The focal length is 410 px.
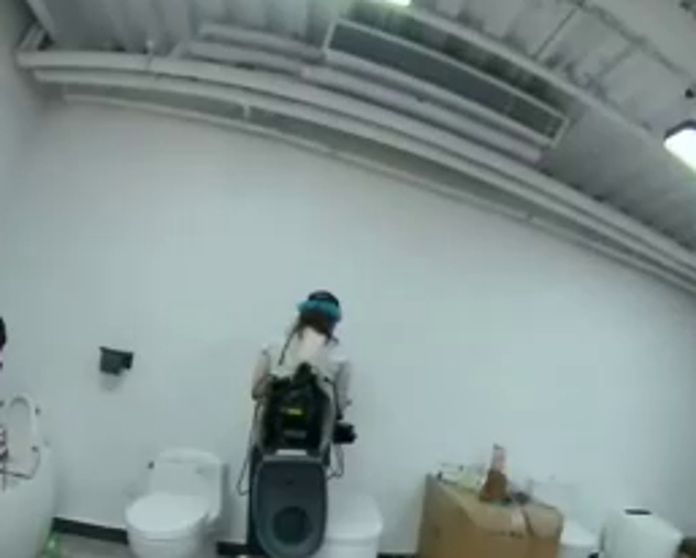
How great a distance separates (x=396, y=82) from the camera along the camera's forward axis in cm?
223.3

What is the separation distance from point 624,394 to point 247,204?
2.838m

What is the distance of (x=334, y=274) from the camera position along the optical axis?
2607 millimetres

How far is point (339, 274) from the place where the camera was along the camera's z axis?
2.608 m

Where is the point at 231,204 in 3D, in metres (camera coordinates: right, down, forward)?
(-0.668, -0.429, 2.674)

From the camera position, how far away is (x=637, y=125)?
1.769 metres

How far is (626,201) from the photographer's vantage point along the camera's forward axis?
2.672m

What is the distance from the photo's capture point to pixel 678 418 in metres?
2.479

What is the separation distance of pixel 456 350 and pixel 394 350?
1.267 ft

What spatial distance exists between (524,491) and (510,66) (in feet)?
7.736

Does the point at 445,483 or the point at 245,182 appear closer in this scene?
the point at 445,483

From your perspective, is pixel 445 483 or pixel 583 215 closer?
pixel 445 483

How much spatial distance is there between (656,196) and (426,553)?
287.0 centimetres

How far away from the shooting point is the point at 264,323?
252.8 cm

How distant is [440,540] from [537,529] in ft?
1.786

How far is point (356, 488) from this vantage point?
2.320 metres

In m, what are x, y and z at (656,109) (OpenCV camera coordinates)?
(1.461, -1.046, 1.840)

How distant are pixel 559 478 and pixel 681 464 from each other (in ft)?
4.292

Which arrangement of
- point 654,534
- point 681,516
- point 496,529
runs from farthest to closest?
1. point 681,516
2. point 654,534
3. point 496,529

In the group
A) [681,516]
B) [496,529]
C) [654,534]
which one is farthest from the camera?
[681,516]

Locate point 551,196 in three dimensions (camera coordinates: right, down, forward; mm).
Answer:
(1173, -577, 2436)

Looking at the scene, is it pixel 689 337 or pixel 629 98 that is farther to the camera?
pixel 689 337

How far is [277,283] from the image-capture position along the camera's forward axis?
258.2cm
